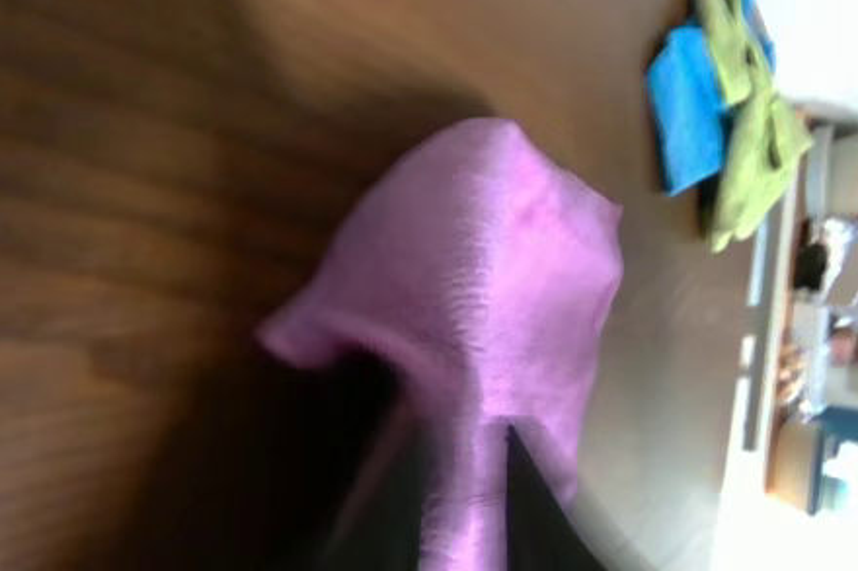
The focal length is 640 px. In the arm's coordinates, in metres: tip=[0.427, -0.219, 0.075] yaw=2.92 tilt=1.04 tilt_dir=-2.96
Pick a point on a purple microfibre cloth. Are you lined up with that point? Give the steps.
Purple microfibre cloth: at (463, 287)
Spot straight below the gripper: (128, 345)
Error right in the image ≈ 0.057 m
Error up in the image ≈ 0.010 m
Image right, in the arm's axes = (cos(yaw), sin(yaw)) = (cos(2.92), sin(2.92)) = (-0.976, 0.220)
Image up, in the arm's axes = (-sin(yaw), cos(yaw)) = (-0.220, -0.976)
Move = error right · image right + error up · image up = 0.057 · (-0.976, 0.220) + 0.010 · (-0.220, -0.976) = (-0.058, 0.003) m
Target = tip + move = (0.427, -0.219) + (-0.058, 0.003) = (0.369, -0.216) m
Length of the move = √((-0.058)² + 0.003²) = 0.058 m
Lined up (within 0.02 m)? 0.058 ≥ 0.02, so no
